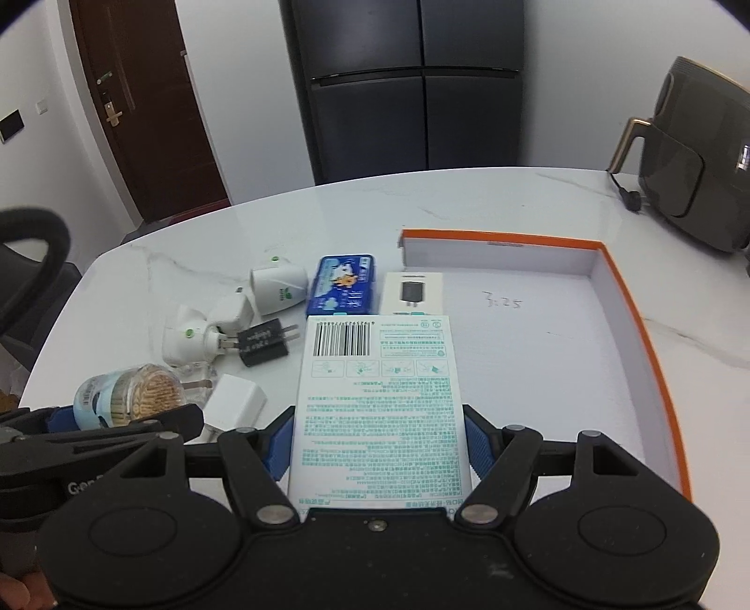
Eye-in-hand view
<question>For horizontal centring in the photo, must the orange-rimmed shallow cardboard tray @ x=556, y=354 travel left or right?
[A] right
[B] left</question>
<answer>B</answer>
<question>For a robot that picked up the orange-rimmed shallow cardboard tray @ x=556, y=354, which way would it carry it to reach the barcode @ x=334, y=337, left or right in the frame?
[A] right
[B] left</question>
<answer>B</answer>
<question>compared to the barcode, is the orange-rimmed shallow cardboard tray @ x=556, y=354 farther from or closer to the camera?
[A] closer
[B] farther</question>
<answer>B</answer>
